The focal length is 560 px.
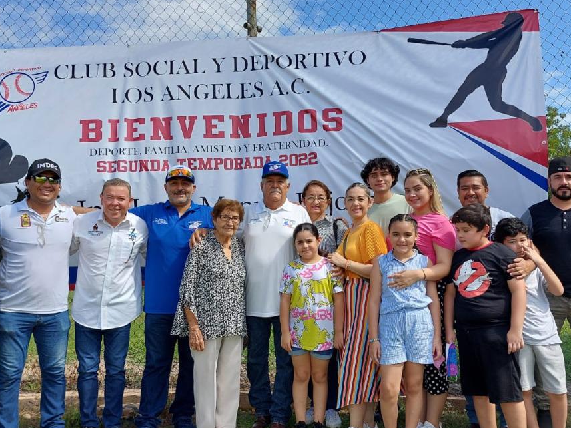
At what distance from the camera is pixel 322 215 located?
3.83 metres

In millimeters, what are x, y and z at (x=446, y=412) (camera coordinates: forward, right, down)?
(4025, 1165, 1440)

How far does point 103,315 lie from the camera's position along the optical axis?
3.57m

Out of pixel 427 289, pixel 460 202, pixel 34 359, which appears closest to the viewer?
pixel 427 289

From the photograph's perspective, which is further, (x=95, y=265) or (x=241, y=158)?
(x=241, y=158)

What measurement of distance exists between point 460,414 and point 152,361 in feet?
7.28

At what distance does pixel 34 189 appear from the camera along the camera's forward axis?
139 inches

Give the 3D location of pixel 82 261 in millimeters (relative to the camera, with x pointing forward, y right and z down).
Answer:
(3689, -1344, 313)

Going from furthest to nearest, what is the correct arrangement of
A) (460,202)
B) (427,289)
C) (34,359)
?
(34,359) → (460,202) → (427,289)

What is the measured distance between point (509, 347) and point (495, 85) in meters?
2.09

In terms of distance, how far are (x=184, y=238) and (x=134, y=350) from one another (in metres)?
2.37

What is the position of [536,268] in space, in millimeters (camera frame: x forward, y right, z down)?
(3326, 1505, 327)

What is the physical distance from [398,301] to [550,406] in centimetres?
120

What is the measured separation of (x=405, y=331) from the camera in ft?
10.7

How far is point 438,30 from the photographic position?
14.3 ft

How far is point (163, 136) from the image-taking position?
457 centimetres

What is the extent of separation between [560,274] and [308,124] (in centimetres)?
212

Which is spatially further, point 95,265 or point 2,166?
point 2,166

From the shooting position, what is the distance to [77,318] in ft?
11.8

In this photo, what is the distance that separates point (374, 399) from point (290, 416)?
750mm

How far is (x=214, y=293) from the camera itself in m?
3.53

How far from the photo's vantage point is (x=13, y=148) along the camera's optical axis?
462 cm

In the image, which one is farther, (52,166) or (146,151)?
(146,151)
